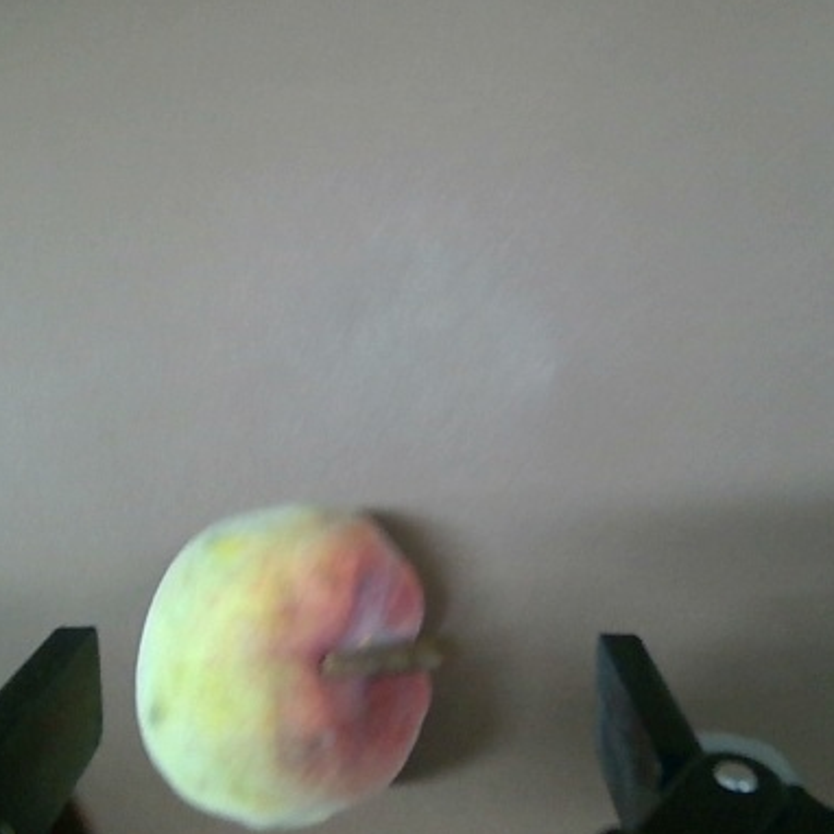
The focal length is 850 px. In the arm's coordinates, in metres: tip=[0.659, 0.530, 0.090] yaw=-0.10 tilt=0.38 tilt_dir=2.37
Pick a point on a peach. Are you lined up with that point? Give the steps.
Peach: at (282, 684)
Where the gripper would land: (467, 577)
Offset right in the picture ≈ -0.027 m
Offset up in the picture ≈ -0.014 m
Picture right, in the arm's axes = (cos(yaw), sin(yaw)) = (cos(-0.10), sin(-0.10)) = (0.995, -0.100)
Picture up, in the arm's axes = (-sin(yaw), cos(yaw)) = (0.100, 0.995)
Move = offset right · picture right + offset up · picture up = -0.027 · (0.995, -0.100) + (-0.014) · (0.100, 0.995) = (-0.028, -0.011) m
New position = tip + move = (0.659, 0.530) + (-0.028, -0.011) = (0.631, 0.519) m
Length of the move = √((-0.028)² + (-0.011)²) = 0.030 m
Lined up (within 0.02 m)? 0.030 ≥ 0.02, so no
